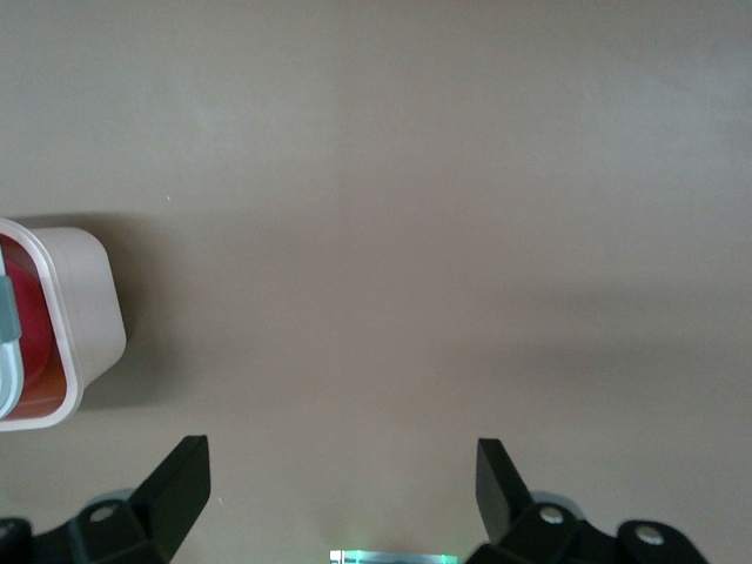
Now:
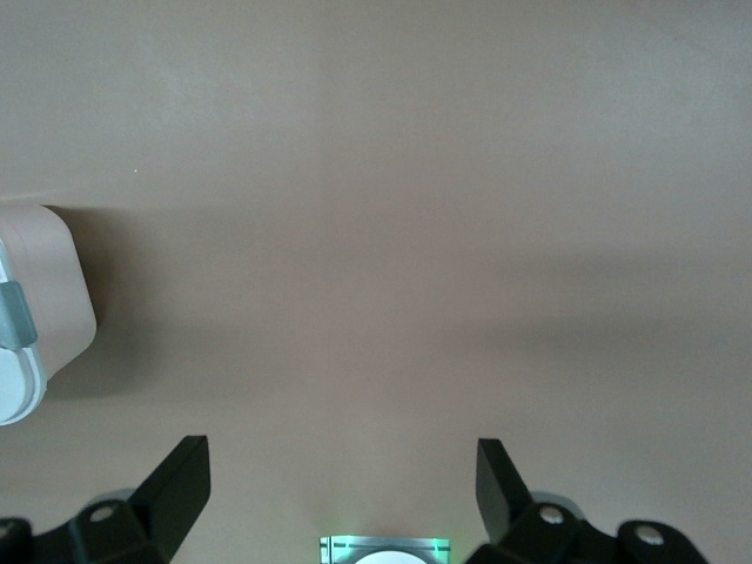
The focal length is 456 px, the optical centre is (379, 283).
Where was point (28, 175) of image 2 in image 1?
[72, 201]
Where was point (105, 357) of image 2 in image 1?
[132, 370]
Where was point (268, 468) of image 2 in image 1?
[282, 481]
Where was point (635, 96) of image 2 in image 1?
[628, 132]
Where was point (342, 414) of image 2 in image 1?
[354, 428]
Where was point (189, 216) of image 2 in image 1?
[216, 239]
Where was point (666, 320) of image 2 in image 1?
[665, 341]
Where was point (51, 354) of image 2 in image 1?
[85, 365]
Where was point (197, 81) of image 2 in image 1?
[228, 118]
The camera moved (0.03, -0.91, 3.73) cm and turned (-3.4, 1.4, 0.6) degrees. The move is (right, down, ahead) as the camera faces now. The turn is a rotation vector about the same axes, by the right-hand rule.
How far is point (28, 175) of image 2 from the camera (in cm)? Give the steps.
Match in image 1: (72, 201)
Lens distortion: small
With the camera's turn undone = (72, 201) rotated by (3.4, -1.4, -0.6) degrees = (51, 174)
Shift in x = 51 − 28 = 23 px
Pixels from centre = 51 − 379 = -328 px
Depth = (focal length × move right − pixels from centre × move ahead) ÷ shift = (456 × 0.03 − (-328) × 3.73) ÷ 23 = (13.68 − (-1223.44)) ÷ 23 = 1237.12 ÷ 23 = 53.8 cm
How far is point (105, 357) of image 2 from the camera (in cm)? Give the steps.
Match in image 1: (132, 370)
Lens distortion: small
With the camera's turn undone = (132, 370) rotated by (3.4, -1.4, -0.6) degrees = (121, 346)
Shift in x = 121 − 105 = 16 px
Pixels from centre = 121 − 379 = -258 px
Depth = (focal length × move right − pixels from centre × move ahead) ÷ shift = (456 × 0.03 − (-258) × 3.73) ÷ 16 = (13.68 − (-962.34)) ÷ 16 = 976.02 ÷ 16 = 61.0 cm
